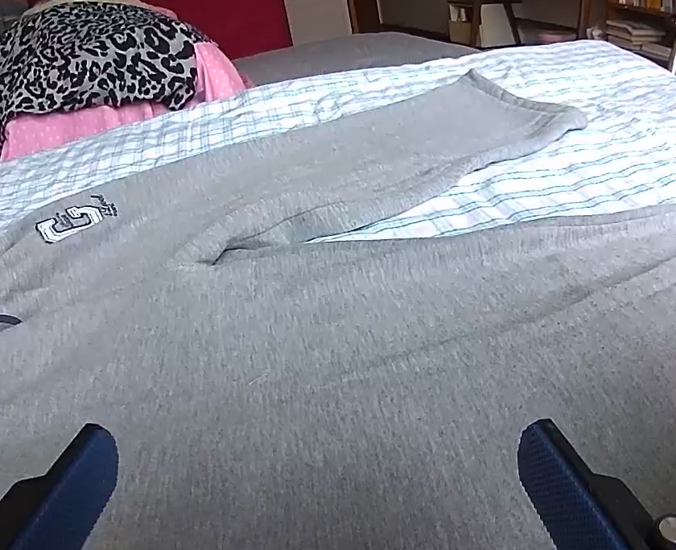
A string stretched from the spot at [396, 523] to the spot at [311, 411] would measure 7 cm.
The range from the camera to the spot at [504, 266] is 31 cm.
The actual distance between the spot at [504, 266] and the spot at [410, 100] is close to 43 cm.
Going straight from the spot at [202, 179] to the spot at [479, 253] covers 34 cm.
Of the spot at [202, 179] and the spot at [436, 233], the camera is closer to the spot at [436, 233].
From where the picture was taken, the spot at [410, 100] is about 67 cm away.
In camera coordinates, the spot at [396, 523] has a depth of 17 cm.
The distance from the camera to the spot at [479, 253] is 33 cm.
